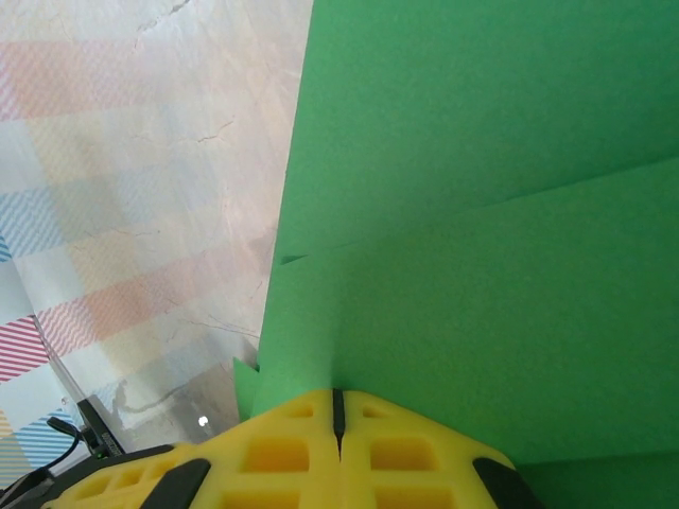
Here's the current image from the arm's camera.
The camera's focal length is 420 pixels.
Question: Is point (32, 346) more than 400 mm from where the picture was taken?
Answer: Yes.

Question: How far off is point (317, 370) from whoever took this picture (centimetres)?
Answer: I'd say 9 cm.

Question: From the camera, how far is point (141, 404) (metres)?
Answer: I'd say 0.25 m.

